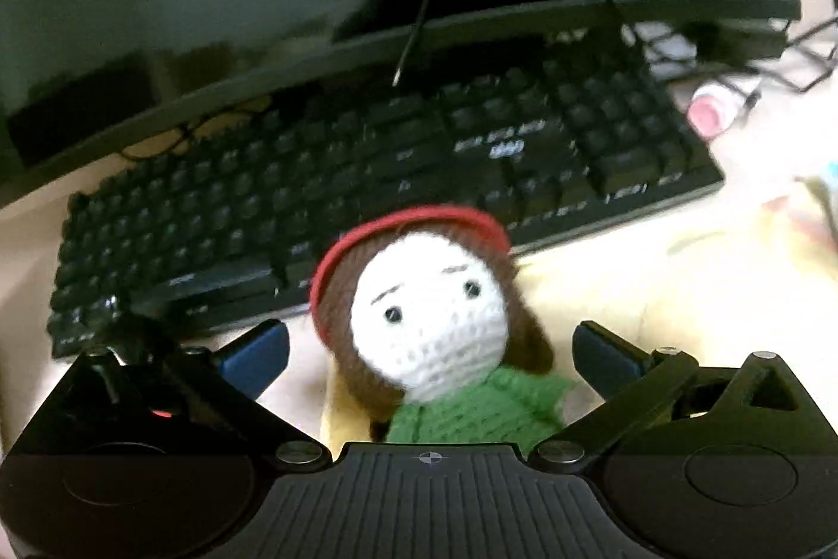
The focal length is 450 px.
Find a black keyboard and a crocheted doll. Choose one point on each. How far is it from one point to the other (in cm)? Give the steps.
Black keyboard: at (208, 239), depth ≈ 22.1 cm
Crocheted doll: at (423, 320), depth ≈ 13.1 cm
Gap across the image ≈ 11.9 cm
Depth gap = 22.1 - 13.1 = 9.0 cm
Straight-line distance = sqrt(gap across the image^2 + depth gap^2) = sqrt(11.9^2 + 9.0^2) = 14.9 cm
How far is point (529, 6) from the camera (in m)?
0.215
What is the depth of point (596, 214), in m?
0.212
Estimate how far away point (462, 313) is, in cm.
13.3
